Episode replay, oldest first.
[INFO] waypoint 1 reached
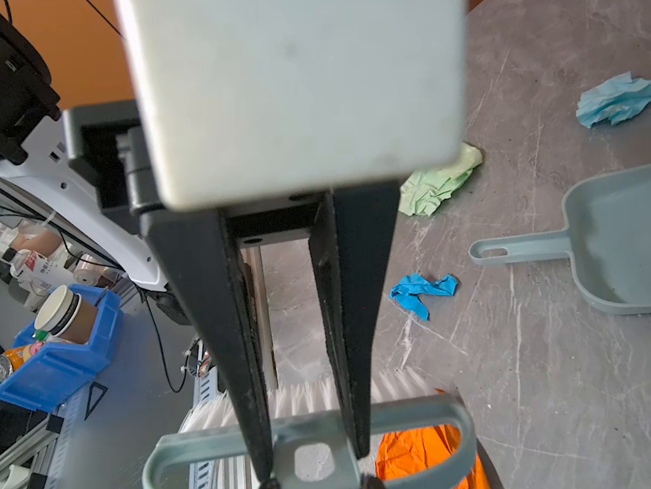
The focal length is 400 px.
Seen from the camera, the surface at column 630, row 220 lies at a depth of 32.8 cm.
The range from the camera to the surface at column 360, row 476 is 10.2 cm.
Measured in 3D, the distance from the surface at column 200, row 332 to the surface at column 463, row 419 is 9.2 cm.
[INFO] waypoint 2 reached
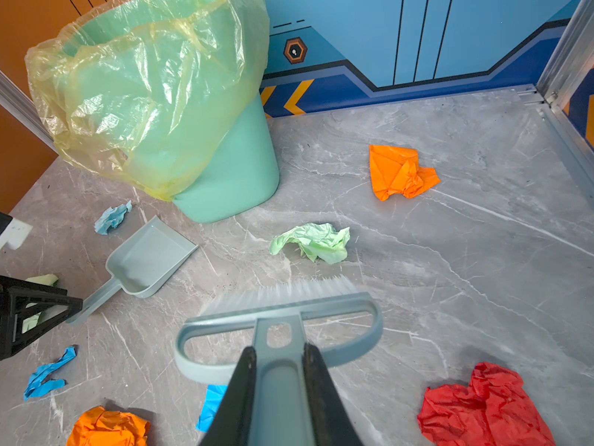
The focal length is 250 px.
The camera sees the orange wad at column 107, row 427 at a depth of 27.1 cm.
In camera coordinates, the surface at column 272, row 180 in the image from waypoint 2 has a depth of 40.9 cm.
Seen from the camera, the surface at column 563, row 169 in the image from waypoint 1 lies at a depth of 39.5 cm.
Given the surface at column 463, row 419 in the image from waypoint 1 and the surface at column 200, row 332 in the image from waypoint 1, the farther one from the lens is the surface at column 463, row 419 in the image from waypoint 1.
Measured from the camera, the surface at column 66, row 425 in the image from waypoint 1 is 72.5 cm away.
